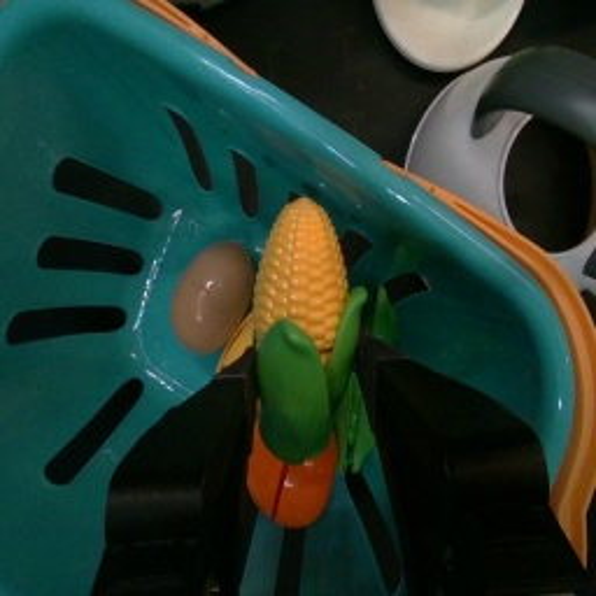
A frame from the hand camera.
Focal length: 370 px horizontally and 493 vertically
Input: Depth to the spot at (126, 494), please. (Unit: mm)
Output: Close to 70 mm.
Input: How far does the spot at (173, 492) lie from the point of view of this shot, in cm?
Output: It's roughly 7.0 cm from the lens.
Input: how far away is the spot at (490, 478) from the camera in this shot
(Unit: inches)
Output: Looks like 2.8 in.
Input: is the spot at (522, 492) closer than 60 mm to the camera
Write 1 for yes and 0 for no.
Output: 0
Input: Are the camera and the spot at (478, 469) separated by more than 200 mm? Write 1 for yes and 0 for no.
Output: 0
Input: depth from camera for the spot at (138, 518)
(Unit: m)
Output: Roughly 0.069 m.
